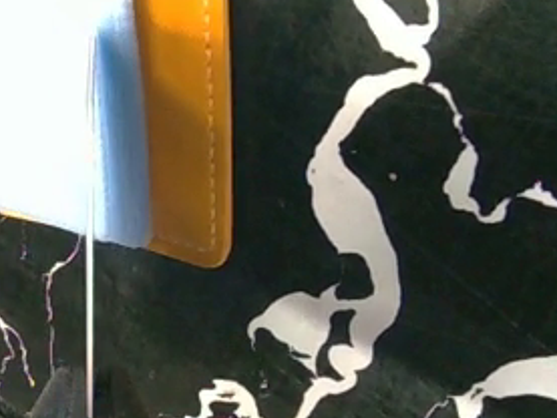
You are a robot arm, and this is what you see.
Q: Please tell me the depth of the surface at (395, 388) as seen from the camera.
A: 0.167 m.
Q: Please tell me the depth of the surface at (364, 71) as seen from the camera.
A: 0.144 m.
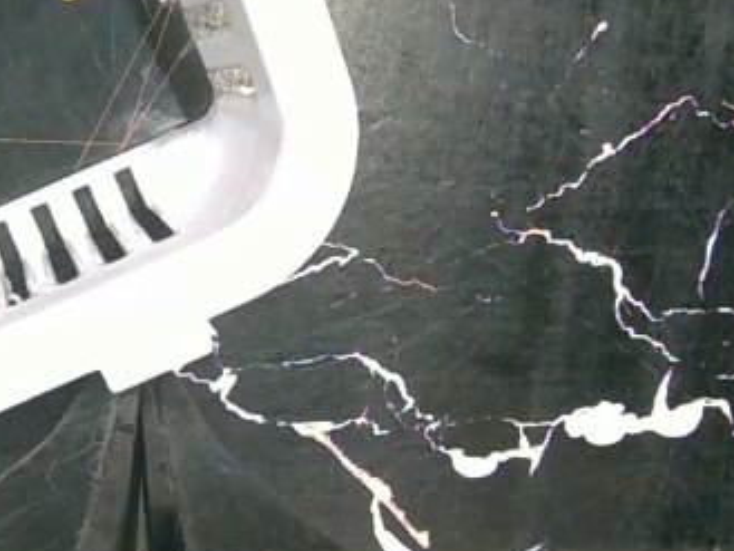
Q: Please tell me the depth of the surface at (717, 427) as seen from the camera.
A: 0.206 m.
Q: Please tell me the depth of the surface at (188, 192) as seen from the camera.
A: 0.146 m.
